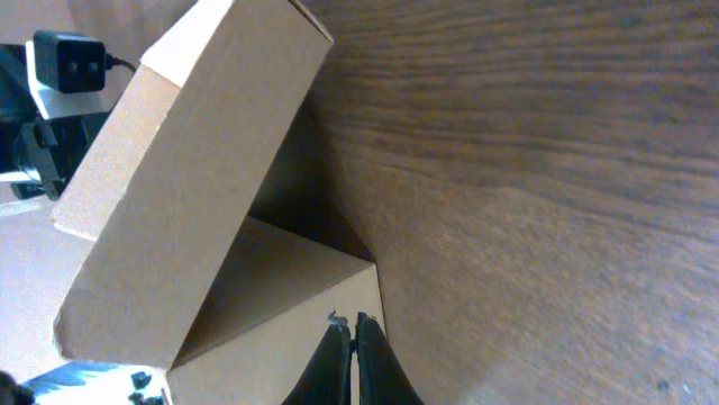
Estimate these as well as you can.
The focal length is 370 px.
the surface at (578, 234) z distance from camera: 10.3 centimetres
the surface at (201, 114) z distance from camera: 10.5 centimetres
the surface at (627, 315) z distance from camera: 9.9 centimetres
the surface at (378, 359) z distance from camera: 6.9 centimetres
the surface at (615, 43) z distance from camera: 8.4 centimetres
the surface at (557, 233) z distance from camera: 10.8 centimetres
